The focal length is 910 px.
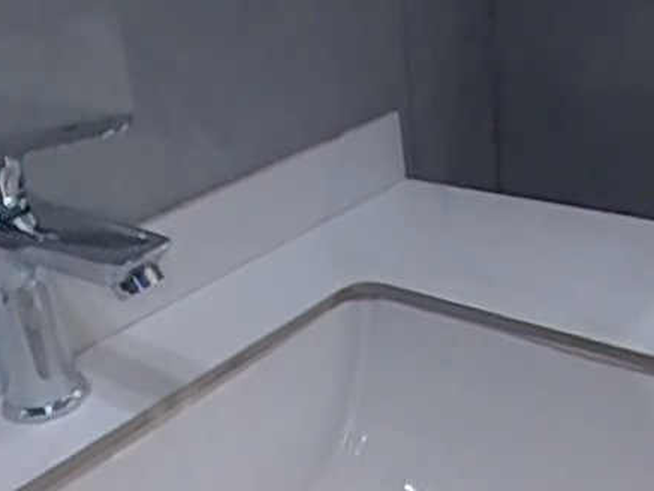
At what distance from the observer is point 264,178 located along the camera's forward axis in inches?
29.17

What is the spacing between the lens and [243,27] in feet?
2.609

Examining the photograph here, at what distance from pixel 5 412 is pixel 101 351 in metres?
0.073

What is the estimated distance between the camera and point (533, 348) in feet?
1.846

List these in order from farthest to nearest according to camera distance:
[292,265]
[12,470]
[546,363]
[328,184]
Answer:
[328,184] → [292,265] → [546,363] → [12,470]

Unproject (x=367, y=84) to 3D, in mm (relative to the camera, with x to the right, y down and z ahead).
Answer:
(34, -137, 778)

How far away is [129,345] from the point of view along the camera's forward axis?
1.905 ft

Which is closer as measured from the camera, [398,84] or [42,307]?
[42,307]

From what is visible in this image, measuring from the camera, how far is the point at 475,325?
0.587 meters

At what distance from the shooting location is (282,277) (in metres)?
0.692

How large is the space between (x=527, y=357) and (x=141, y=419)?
0.237 metres

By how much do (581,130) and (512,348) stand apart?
0.341m

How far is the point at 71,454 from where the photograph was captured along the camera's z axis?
1.642ft

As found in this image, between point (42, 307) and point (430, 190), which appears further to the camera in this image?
point (430, 190)

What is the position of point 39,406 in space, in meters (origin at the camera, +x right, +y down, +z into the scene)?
(-0.168, 0.094, 0.540)

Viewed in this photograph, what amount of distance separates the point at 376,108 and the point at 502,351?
31.0 centimetres

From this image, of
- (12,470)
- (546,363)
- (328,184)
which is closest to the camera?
(12,470)

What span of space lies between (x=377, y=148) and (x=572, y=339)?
0.886 feet

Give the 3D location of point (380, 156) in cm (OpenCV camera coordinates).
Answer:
(4.5, -7.4, 76.3)

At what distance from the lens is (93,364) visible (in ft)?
1.892

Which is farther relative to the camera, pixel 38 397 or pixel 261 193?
pixel 261 193

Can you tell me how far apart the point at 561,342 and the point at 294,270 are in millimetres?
222

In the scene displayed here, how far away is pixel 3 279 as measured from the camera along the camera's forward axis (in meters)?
0.494
